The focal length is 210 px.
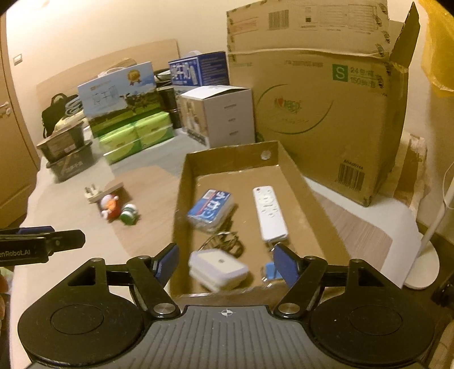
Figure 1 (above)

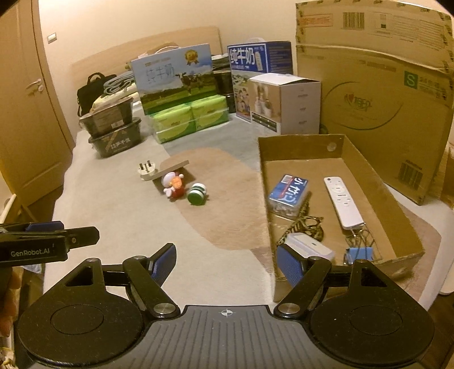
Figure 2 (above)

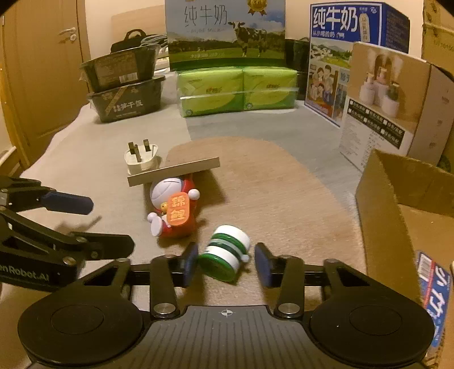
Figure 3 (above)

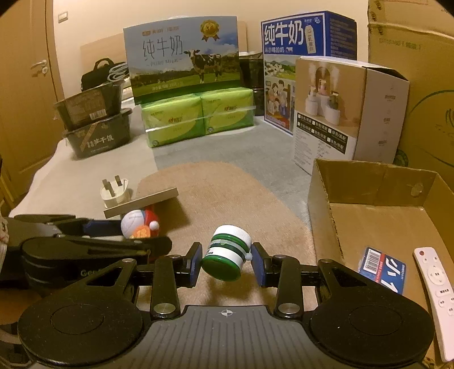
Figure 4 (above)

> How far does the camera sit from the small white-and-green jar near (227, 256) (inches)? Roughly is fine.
~5 inches.
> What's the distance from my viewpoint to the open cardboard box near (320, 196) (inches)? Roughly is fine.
~7 inches.
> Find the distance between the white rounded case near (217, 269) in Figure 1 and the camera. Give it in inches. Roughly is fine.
~10 inches.
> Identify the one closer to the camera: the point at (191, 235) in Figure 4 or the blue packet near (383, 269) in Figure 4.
The blue packet near (383, 269) in Figure 4.
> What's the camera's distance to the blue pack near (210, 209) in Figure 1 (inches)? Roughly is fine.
~14 inches.
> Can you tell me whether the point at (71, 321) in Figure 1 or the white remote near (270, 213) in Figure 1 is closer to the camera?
The point at (71, 321) in Figure 1.
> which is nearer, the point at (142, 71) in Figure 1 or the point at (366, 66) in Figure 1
The point at (366, 66) in Figure 1.
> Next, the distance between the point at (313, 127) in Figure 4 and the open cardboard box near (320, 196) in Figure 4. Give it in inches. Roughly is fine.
~5 inches.
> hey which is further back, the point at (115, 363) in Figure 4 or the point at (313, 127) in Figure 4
The point at (313, 127) in Figure 4.
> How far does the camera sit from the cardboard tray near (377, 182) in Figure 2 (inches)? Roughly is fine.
~12 inches.
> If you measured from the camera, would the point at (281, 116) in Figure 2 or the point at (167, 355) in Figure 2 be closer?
The point at (167, 355) in Figure 2.
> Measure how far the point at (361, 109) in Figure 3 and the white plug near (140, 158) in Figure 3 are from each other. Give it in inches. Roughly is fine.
~12 inches.
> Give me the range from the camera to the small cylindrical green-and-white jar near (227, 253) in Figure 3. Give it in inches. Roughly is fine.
~6 inches.
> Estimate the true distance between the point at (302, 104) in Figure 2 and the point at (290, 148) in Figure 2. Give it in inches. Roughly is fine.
~4 inches.
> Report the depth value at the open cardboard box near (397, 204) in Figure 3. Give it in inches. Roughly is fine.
~4 inches.
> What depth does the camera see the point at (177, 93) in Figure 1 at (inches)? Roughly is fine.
~26 inches.
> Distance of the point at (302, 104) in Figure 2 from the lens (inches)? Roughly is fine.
~17 inches.
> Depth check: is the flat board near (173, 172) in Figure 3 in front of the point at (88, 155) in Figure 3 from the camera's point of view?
Yes.
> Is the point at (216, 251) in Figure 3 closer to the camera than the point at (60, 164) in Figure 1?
Yes.
